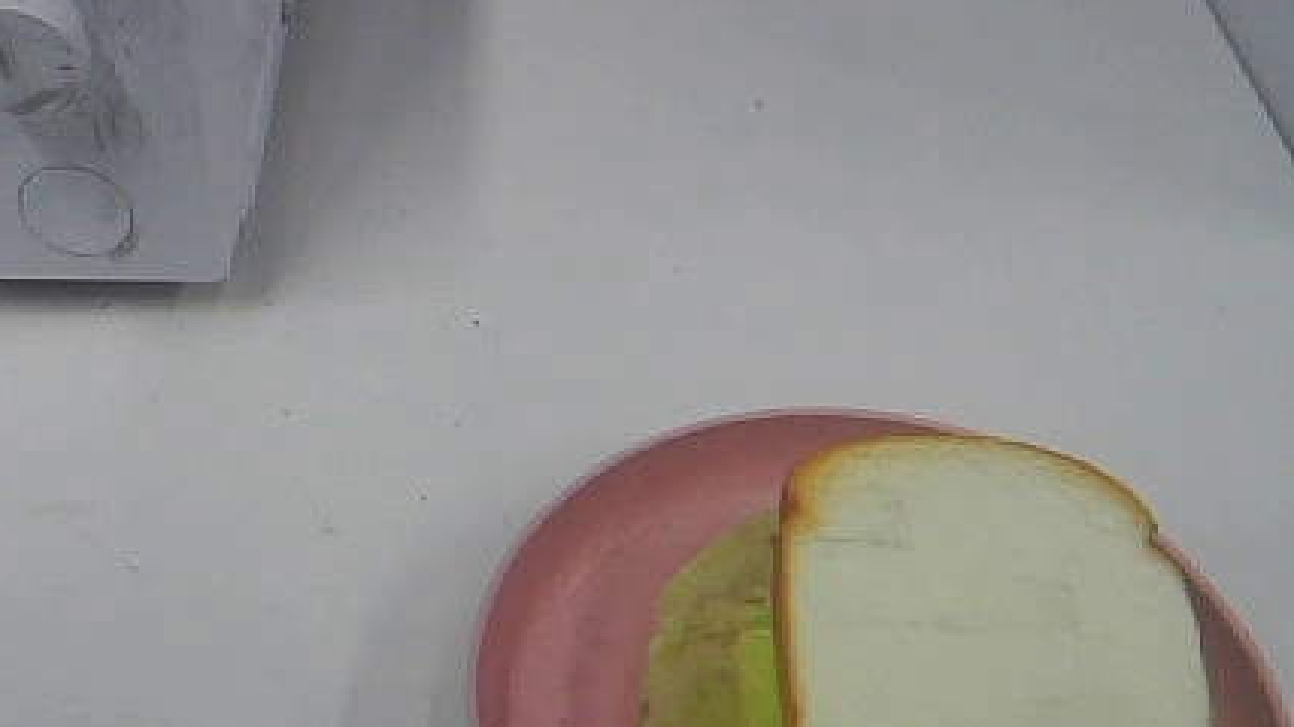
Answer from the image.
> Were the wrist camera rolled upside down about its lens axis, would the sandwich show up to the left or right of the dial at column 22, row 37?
Left
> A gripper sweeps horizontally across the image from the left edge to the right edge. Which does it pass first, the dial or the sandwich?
The dial
